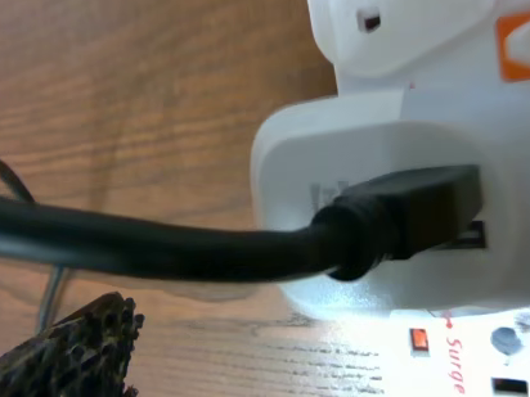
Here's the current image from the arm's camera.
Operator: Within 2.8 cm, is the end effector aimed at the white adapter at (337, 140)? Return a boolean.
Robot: false
